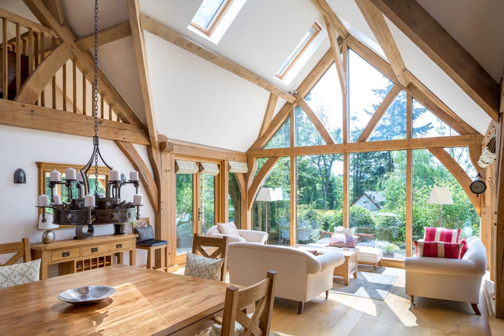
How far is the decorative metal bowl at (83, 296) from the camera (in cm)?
239.5
